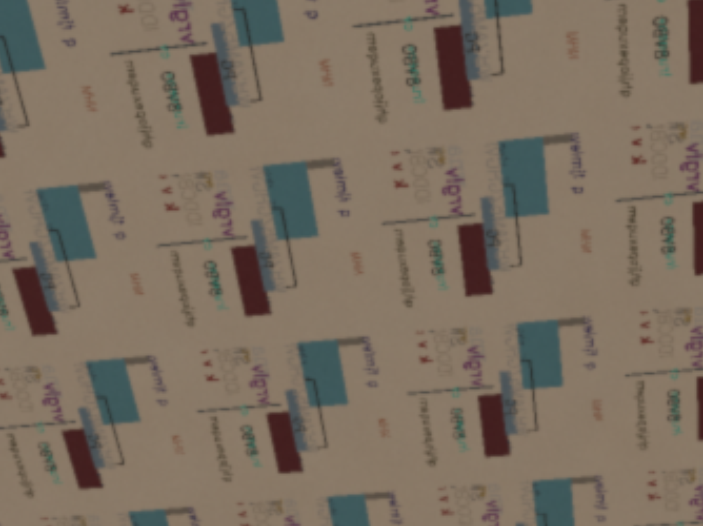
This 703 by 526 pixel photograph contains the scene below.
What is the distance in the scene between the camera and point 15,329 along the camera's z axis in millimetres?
451

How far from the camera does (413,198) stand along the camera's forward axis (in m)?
0.43

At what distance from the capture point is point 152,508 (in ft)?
1.60

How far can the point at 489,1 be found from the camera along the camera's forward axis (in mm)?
396

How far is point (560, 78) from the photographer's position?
407 millimetres

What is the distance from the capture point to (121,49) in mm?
404

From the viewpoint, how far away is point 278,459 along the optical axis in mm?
475

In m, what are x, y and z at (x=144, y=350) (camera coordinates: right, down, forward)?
(-0.048, 0.020, 0.454)

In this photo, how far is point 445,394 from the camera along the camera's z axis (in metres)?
0.46

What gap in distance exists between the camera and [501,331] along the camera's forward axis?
1.473 feet

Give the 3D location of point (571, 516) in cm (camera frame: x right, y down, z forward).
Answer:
(5.4, 6.3, 48.6)
